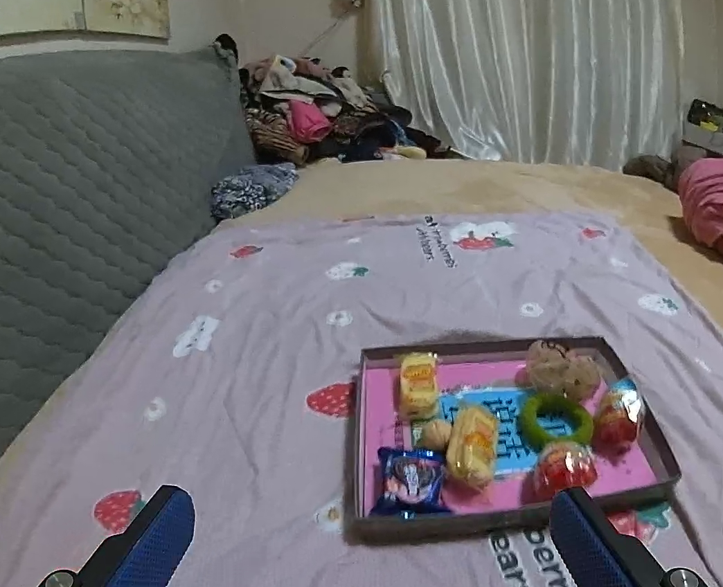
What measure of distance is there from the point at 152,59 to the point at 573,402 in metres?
1.38

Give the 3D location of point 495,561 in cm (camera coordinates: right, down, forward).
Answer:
(10.8, 21.1, 28.2)

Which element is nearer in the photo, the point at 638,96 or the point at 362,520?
the point at 362,520

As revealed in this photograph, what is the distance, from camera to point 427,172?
4.677ft

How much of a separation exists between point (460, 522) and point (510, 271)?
1.576ft

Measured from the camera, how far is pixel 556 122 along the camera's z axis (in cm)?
239.1

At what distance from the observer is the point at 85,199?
697mm

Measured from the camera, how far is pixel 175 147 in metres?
1.07

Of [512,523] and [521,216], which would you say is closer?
[512,523]

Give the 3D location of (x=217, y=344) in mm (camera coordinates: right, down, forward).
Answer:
(-202, 67, 575)

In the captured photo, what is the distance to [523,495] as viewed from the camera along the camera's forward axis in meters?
0.33

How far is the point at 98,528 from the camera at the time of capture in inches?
12.13

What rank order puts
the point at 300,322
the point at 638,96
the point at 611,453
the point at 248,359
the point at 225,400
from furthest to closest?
the point at 638,96 → the point at 300,322 → the point at 248,359 → the point at 225,400 → the point at 611,453

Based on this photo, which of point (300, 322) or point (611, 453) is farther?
point (300, 322)

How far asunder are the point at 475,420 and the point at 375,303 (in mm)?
287

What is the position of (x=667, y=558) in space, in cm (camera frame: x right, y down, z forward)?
(26.1, 21.0, 23.8)

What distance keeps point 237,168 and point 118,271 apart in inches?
31.15

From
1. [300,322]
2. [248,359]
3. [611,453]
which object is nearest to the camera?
[611,453]

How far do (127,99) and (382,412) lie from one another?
3.174ft

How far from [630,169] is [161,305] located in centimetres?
184.3

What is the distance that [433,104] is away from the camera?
2.32 metres

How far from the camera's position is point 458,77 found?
2.26 metres

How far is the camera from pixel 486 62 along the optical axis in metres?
2.22
